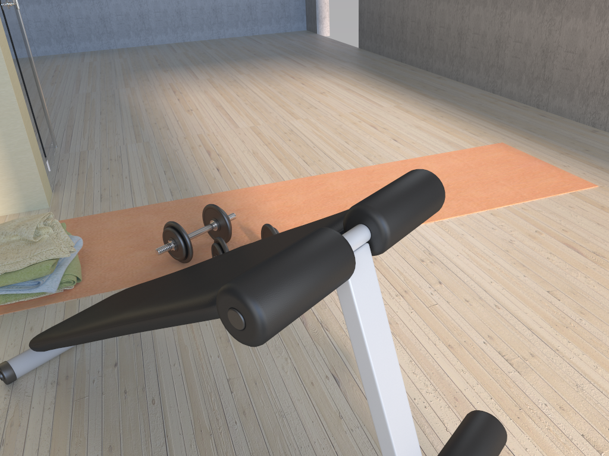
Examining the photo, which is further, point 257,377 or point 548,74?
point 548,74

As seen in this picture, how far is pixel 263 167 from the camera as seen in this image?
2966 millimetres

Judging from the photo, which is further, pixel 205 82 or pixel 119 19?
pixel 119 19

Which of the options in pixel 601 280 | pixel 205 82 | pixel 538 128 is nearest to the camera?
pixel 601 280

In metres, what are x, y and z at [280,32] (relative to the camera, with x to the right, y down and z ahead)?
(-0.36, -2.88, 7.78)

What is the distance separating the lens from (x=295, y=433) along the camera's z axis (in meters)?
1.33

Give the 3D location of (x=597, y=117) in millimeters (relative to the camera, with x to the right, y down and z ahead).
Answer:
(1816, -684, 3270)

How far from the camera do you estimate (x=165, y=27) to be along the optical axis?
7.26 meters

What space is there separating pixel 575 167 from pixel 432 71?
2.45 m

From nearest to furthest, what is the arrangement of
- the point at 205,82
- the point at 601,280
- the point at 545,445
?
the point at 545,445 < the point at 601,280 < the point at 205,82

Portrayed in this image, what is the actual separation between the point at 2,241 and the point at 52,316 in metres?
0.40

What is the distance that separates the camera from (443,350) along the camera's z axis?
61.8 inches

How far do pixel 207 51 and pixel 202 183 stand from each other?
4.35 metres

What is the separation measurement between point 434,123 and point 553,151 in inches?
32.6

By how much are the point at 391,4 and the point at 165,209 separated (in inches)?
155

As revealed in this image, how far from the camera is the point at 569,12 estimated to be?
332 centimetres

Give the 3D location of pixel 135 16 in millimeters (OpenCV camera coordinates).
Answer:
(-2271, -2846, 7080)

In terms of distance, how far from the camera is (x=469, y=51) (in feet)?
14.2

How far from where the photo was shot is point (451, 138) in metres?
3.25

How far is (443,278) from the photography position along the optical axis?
1.90 metres

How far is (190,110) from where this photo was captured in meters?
4.14

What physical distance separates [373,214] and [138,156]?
276cm

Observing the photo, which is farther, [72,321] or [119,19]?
[119,19]
